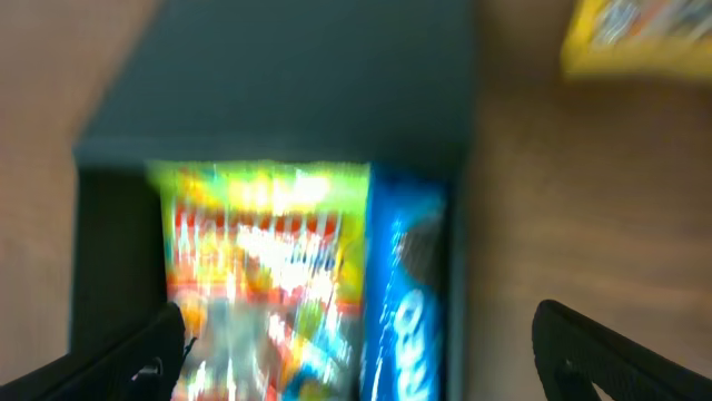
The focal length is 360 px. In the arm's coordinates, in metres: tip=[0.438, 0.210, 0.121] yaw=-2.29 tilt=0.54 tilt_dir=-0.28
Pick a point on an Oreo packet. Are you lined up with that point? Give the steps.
Oreo packet: at (412, 301)
Going straight down, the gripper lands at: (396, 278)
Error right in the picture ≈ 0.008 m
Error up in the picture ≈ -0.011 m
Picture right, in the arm's axes = (cos(yaw), sin(yaw)) = (cos(-2.29), sin(-2.29)) = (-0.659, -0.752)
Picture up, in the arm's axes = (-sin(yaw), cos(yaw)) = (0.752, -0.659)
Move = error right * picture right + error up * picture up = 0.008 * (-0.659, -0.752) + (-0.011) * (0.752, -0.659) = (-0.014, 0.001) m
Goal = tip + move = (0.438, 0.210) + (-0.014, 0.001) = (0.424, 0.211) m
Length of the move = sqrt((-0.014)^2 + 0.001^2) = 0.014 m
Lined up (within 0.02 m)? 0.014 < 0.02, so yes
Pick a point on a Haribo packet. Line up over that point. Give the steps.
Haribo packet: at (261, 277)
Going straight down, the gripper lands at: (396, 278)
Error right in the picture ≈ -0.086 m
Error up in the picture ≈ -0.008 m
Picture right, in the arm's axes = (cos(yaw), sin(yaw)) = (cos(-2.29), sin(-2.29)) = (-0.659, -0.752)
Picture up, in the arm's axes = (-sin(yaw), cos(yaw)) = (0.752, -0.659)
Move = error right * picture right + error up * picture up = -0.086 * (-0.659, -0.752) + (-0.008) * (0.752, -0.659) = (0.051, 0.070) m
Goal = tip + move = (0.438, 0.210) + (0.051, 0.070) = (0.489, 0.280) m
Length of the move = sqrt(0.051^2 + 0.070^2) = 0.087 m
Lined up before moving (within 0.02 m)? 0.087 >= 0.02, so no
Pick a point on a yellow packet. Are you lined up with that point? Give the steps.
Yellow packet: at (644, 32)
Going straight down, the gripper lands at: (396, 278)
Error right in the picture ≈ 0.125 m
Error up in the picture ≈ 0.126 m
Picture right, in the arm's axes = (cos(yaw), sin(yaw)) = (cos(-2.29), sin(-2.29)) = (-0.659, -0.752)
Picture up, in the arm's axes = (-sin(yaw), cos(yaw)) = (0.752, -0.659)
Move = error right * picture right + error up * picture up = 0.125 * (-0.659, -0.752) + 0.126 * (0.752, -0.659) = (0.012, -0.177) m
Goal = tip + move = (0.438, 0.210) + (0.012, -0.177) = (0.450, 0.033) m
Length of the move = sqrt(0.012^2 + (-0.177)^2) = 0.177 m
Lined up (within 0.02 m)? 0.177 >= 0.02, so no
